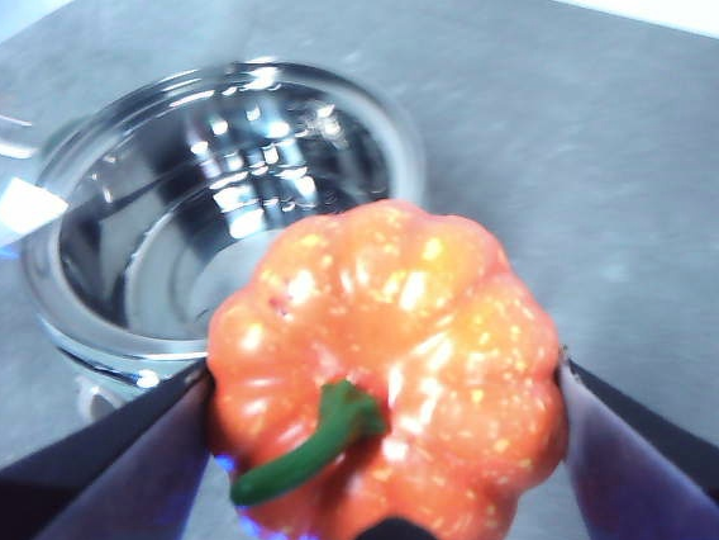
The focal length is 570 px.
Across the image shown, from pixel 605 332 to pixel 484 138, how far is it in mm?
223

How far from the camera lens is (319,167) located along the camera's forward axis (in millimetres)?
432

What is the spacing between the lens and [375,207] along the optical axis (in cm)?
11.7

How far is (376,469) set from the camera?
0.097 metres

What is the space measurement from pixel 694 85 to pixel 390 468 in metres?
0.586

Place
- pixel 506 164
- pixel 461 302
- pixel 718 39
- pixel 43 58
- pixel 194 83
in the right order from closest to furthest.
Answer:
pixel 461 302, pixel 194 83, pixel 506 164, pixel 718 39, pixel 43 58

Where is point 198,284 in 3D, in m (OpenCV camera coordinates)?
(-0.120, 0.011, 0.431)

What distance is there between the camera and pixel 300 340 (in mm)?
107

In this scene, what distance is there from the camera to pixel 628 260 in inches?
17.06

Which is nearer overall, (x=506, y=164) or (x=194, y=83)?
(x=194, y=83)

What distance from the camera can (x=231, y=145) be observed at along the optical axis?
43.6 cm

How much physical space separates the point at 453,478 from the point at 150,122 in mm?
390

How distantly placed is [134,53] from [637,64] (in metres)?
0.570

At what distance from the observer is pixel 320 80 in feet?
1.287

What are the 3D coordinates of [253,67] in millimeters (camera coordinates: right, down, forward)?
(-73, -141, 400)

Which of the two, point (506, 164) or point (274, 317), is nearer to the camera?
point (274, 317)

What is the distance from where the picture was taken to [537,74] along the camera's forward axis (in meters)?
0.580

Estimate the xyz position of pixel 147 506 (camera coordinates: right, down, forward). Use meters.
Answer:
(-0.020, 0.022, 0.056)

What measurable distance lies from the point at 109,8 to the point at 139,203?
489mm

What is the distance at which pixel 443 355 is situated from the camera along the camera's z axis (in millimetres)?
101

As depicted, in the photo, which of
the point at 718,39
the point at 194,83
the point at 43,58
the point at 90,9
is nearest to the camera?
the point at 194,83

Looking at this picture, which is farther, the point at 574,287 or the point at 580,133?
the point at 580,133

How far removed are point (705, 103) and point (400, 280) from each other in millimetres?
548
